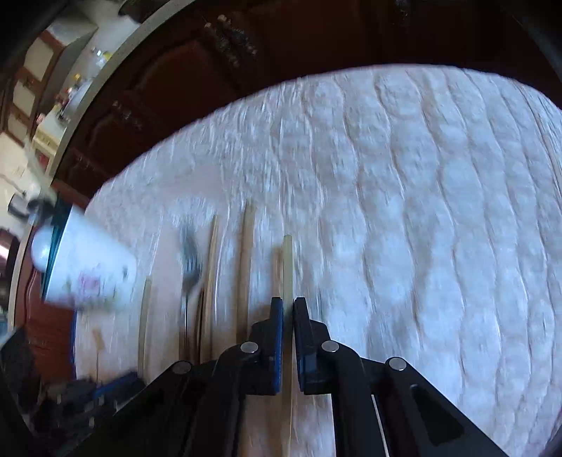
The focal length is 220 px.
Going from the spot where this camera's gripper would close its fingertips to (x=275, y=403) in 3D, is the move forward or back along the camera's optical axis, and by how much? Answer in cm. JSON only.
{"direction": "back", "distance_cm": 2.2}

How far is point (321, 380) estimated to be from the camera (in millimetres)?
67

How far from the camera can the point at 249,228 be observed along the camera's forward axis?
0.514ft

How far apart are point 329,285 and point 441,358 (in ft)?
0.27

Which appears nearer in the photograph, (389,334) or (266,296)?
(389,334)

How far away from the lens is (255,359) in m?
0.08

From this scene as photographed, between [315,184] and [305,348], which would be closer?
[305,348]

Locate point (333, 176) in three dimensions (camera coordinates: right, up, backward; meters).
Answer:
(0.034, 0.049, -0.138)

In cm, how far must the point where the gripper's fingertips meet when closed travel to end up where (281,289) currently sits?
1.3

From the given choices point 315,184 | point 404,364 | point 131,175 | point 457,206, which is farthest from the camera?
point 131,175

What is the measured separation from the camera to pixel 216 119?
0.545 ft

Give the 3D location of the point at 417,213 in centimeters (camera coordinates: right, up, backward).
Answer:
(8.3, 2.3, -11.4)

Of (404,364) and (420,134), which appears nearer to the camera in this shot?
(404,364)

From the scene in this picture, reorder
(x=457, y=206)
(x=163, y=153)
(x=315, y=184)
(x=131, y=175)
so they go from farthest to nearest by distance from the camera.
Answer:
(x=131, y=175) > (x=163, y=153) > (x=315, y=184) > (x=457, y=206)

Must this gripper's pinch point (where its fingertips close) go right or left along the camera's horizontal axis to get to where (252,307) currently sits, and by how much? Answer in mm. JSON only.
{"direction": "left", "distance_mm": 21}

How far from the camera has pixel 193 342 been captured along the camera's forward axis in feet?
0.47

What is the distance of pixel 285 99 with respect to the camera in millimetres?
138

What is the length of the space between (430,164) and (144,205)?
29.0 centimetres

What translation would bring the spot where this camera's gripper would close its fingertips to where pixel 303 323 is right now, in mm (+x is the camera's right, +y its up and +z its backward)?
(8, 3, 34)

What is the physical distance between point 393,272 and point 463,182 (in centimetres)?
7.9

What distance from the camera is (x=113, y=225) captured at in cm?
25.4

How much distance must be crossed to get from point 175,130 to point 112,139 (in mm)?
285

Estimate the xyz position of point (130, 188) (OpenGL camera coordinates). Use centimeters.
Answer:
(-20.0, 8.1, -22.5)

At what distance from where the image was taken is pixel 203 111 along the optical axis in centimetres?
52.3

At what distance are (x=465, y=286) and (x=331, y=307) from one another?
83mm

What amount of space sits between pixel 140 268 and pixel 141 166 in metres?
0.12

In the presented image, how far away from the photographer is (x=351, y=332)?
0.11 metres
